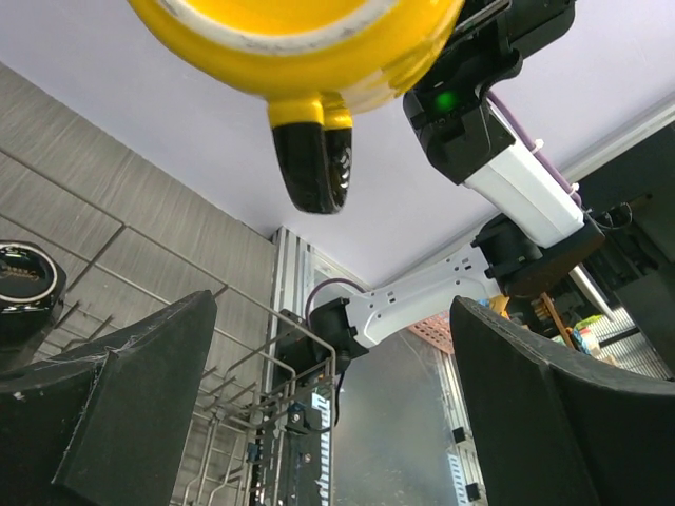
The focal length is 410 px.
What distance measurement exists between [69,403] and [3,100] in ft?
2.087

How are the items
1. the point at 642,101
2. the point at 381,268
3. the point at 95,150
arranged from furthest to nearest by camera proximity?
the point at 381,268
the point at 642,101
the point at 95,150

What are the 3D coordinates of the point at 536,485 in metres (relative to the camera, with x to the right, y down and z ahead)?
(0.042, 0.049, 0.086)

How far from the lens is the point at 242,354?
586 mm

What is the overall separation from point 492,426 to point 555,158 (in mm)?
773

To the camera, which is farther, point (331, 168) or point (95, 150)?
point (95, 150)

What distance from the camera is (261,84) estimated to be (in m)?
0.090

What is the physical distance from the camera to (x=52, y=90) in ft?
1.944

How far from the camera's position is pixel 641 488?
2.41 inches

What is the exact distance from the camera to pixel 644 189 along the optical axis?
0.868 meters

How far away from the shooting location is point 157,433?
102mm

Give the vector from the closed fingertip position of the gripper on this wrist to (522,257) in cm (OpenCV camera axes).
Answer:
(21.2, -1.3, 31.7)

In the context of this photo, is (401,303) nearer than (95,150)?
Yes

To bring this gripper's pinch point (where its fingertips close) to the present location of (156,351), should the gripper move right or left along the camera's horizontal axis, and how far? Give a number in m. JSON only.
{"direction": "left", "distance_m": 0.042}

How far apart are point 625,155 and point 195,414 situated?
90.5 cm

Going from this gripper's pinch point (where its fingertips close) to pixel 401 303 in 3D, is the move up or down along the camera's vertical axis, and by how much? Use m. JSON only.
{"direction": "down", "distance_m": 0.046}

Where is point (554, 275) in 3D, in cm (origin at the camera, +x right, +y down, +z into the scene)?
(24.5, 2.4, 46.5)

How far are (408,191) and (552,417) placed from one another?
2.467ft

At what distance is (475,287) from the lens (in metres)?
0.498

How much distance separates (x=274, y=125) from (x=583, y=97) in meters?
0.752

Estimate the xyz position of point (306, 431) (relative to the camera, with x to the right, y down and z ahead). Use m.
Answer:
(-0.045, 0.253, 0.587)

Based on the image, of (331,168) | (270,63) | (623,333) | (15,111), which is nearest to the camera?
(270,63)

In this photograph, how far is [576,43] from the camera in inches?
24.48

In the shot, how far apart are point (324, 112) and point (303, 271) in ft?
2.378

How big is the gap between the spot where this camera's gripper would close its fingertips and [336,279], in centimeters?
69.6

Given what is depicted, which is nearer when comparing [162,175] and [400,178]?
[162,175]

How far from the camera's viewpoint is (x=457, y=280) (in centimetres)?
50.7
